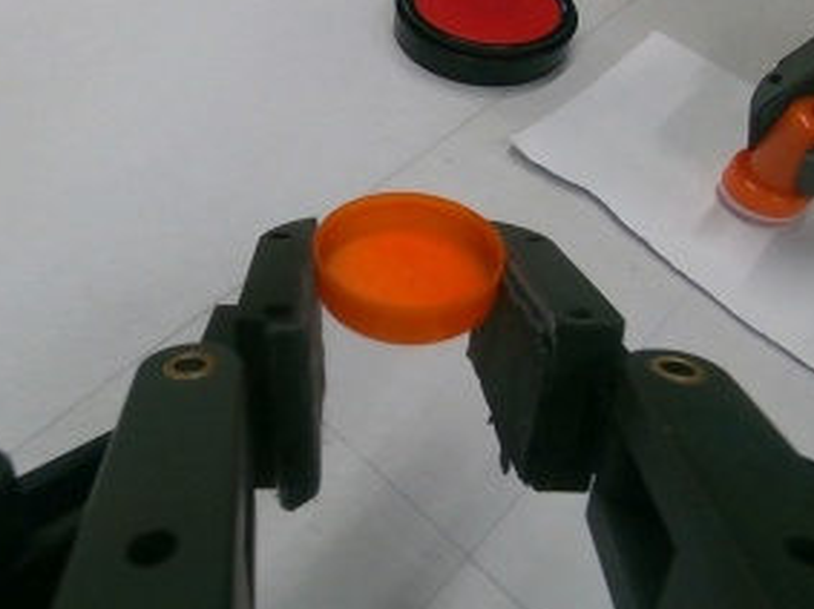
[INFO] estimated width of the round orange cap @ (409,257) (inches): 1.2
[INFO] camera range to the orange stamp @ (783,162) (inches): 7.1
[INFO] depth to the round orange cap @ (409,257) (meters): 0.103
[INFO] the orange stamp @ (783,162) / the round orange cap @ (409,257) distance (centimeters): 14.4
